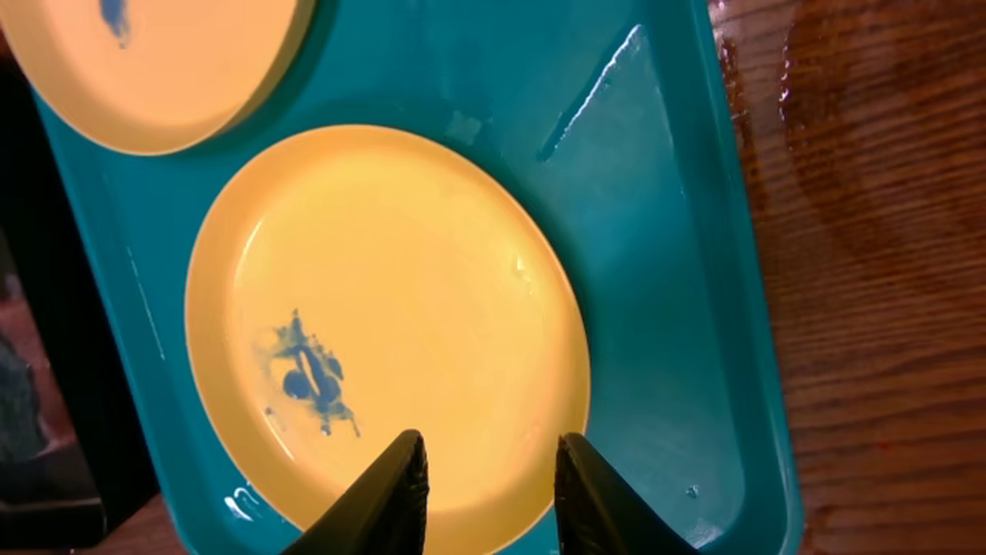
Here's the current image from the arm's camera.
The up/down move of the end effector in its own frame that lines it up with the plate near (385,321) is 37 millimetres down.
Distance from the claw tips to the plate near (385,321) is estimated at 131 millimetres.
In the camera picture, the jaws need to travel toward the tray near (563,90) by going up.
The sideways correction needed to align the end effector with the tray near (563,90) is 26 millimetres to the right.
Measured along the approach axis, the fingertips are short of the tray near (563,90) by 118 millimetres.
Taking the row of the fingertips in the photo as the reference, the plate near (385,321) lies above it.
